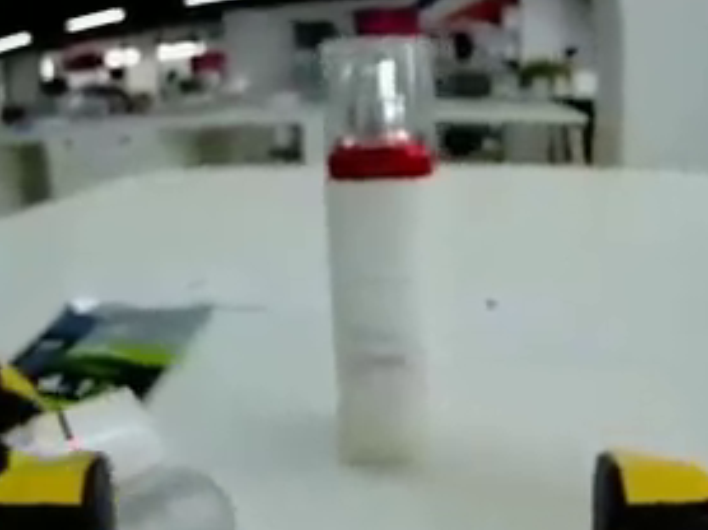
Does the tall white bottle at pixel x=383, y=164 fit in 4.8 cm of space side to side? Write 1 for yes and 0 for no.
1
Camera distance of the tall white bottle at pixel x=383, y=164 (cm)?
18.1
